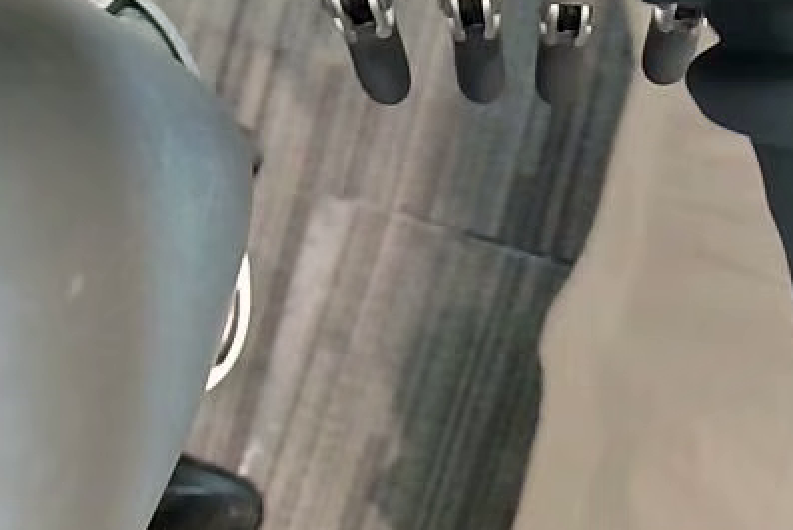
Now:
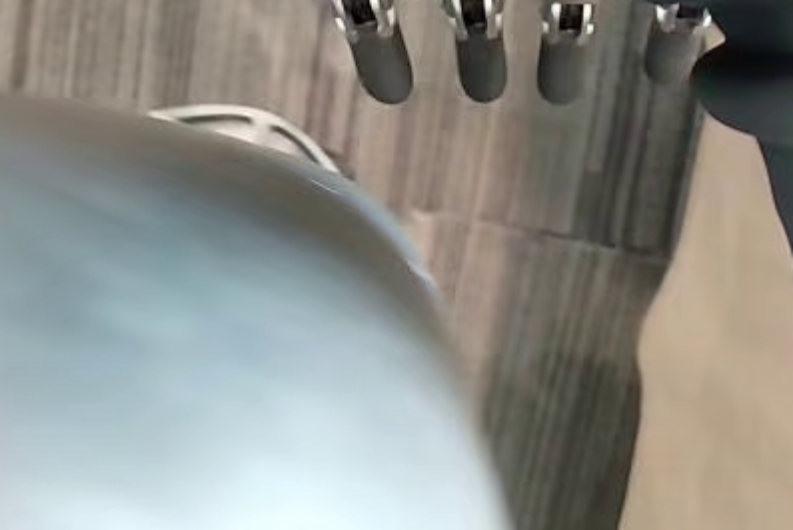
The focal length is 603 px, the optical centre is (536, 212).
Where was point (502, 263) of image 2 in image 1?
[422, 261]
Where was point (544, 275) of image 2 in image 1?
[466, 278]
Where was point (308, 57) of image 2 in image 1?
[233, 22]
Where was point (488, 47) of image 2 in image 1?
on the gripper
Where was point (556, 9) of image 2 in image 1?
on the gripper
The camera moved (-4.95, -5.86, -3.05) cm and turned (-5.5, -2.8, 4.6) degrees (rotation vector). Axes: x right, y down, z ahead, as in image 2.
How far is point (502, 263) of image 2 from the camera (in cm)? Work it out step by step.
In image 1: (422, 261)
Lens distortion: small
Corrected for the turn = (422, 261) rotated by (5.5, 2.8, -4.6) degrees = (455, 211)
Shift in y = 211 - 263 = -52 px
Pixels from centre = 211 - 212 = -1 px
Depth = (focal length × move down - pixels from centre × move ahead) / shift = (603 × (-5.86) - (-1) × (-3.05)) / (-52) = (-3533.58 - 3.05) / (-52) = -3536.63 / (-52) = 68.0 cm
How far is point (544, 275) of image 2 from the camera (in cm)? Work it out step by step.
In image 1: (466, 278)
Lens distortion: small
Corrected for the turn = (466, 278) rotated by (5.5, 2.8, -4.6) degrees = (499, 224)
Shift in y = 224 - 275 = -51 px
Pixels from centre = 224 - 212 = 12 px
Depth = (focal length × move down - pixels from centre × move ahead) / shift = (603 × (-5.86) - 12 × (-3.05)) / (-51) = (-3533.58 - (-36.6)) / (-51) = -3496.98 / (-51) = 68.6 cm
